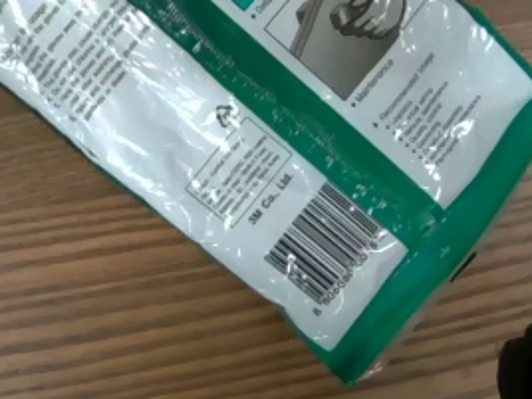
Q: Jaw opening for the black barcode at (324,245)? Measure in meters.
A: 0.036m
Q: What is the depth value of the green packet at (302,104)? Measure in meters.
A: 0.224m
